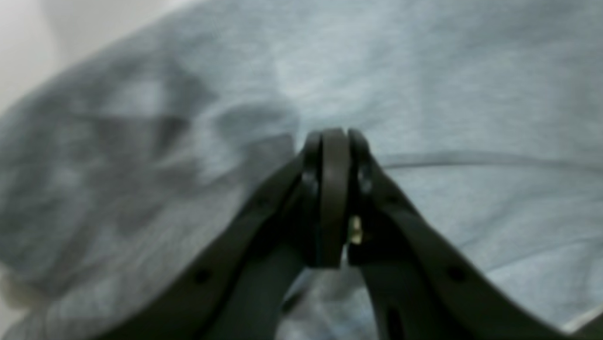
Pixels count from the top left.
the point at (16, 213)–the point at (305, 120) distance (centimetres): 13
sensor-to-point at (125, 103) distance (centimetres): 15
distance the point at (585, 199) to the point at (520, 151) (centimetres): 8
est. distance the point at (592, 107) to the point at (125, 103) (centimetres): 30
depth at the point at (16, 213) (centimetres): 14
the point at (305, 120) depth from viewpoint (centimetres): 17
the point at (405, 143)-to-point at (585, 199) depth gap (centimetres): 3
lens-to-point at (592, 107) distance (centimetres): 21
